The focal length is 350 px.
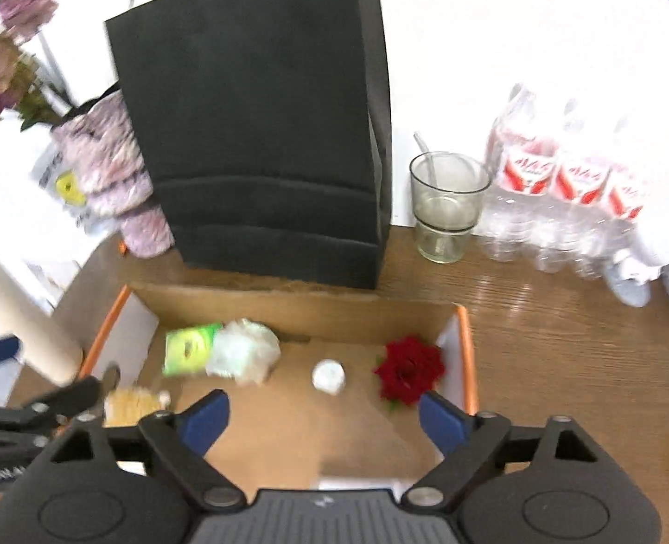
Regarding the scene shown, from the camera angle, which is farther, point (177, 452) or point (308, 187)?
point (308, 187)

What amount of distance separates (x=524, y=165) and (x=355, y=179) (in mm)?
167

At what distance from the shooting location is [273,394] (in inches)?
11.74

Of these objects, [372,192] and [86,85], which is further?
[86,85]

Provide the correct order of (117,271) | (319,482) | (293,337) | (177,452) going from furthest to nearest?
(117,271) → (293,337) → (319,482) → (177,452)

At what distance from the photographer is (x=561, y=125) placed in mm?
270

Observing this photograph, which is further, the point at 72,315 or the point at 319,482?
the point at 72,315

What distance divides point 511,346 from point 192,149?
37.3cm

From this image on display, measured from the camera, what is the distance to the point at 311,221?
1.101 feet

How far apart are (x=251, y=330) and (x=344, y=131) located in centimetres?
17.9

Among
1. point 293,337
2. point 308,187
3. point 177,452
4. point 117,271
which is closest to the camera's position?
point 177,452

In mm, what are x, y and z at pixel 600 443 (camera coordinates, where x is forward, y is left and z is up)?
(226, -259, -153)

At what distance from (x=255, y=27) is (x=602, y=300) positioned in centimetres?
46.3

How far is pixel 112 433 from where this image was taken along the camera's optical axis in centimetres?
7.2

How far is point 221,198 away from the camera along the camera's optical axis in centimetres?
34.4

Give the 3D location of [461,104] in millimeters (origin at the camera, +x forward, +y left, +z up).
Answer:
(313, -132, 178)

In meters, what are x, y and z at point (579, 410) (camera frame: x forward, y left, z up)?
(0.253, -0.242, -0.125)

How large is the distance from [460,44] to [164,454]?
367 mm

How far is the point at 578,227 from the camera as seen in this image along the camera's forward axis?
1.074ft

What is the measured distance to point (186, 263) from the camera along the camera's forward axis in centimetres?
42.8

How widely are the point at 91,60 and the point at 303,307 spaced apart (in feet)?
1.466

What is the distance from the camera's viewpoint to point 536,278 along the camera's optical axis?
367 mm

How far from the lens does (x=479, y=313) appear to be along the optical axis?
0.342 m
